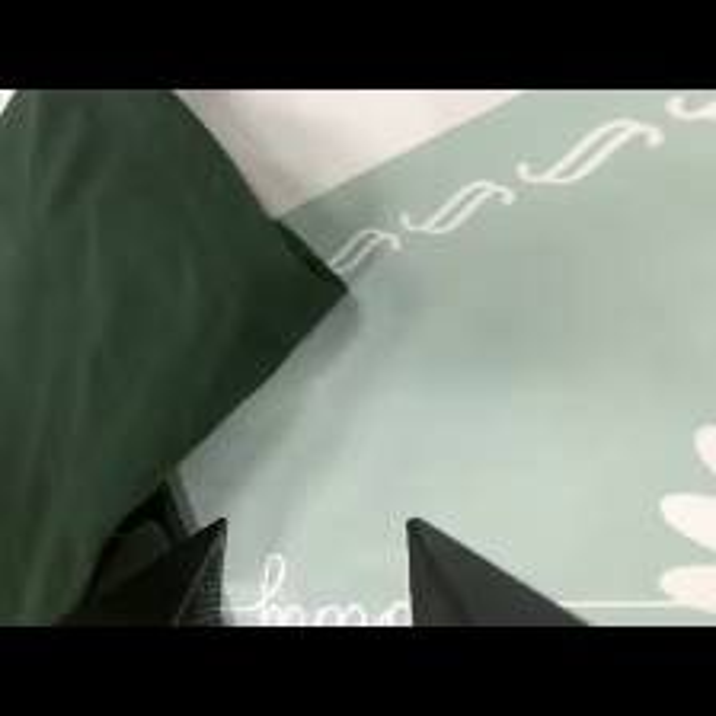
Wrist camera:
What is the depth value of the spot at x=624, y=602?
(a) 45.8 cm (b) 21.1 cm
(b) 21.1 cm
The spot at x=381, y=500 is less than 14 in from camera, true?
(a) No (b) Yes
(b) Yes
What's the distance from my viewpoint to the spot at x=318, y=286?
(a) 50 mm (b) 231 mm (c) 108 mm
(b) 231 mm
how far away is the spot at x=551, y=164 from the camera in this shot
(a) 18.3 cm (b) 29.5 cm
(a) 18.3 cm
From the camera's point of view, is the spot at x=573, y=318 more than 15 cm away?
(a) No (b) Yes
(b) Yes
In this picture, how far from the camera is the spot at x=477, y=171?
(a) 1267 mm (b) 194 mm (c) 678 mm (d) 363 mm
(b) 194 mm
